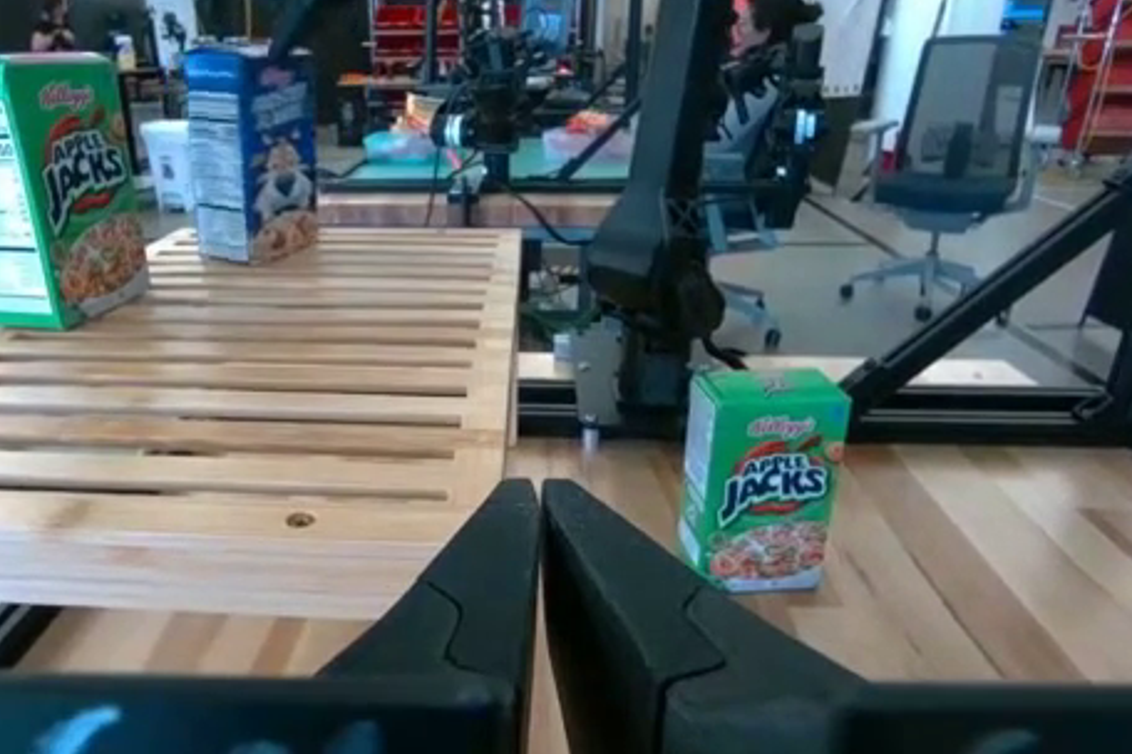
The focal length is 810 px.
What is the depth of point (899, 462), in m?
0.599
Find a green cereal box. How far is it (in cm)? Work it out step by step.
Pixel: (48, 184)
Edges: (21, 56), (65, 327)
Apparent size = √((65 − 21)² + (327 − 56)²) = 275 px
Physical size ≈ 12.1 cm
Depth = focal length × physical size / apparent size = 810 × 12.1 / 275 = 35.6 cm
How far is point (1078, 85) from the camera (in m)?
5.243
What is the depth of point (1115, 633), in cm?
42.3
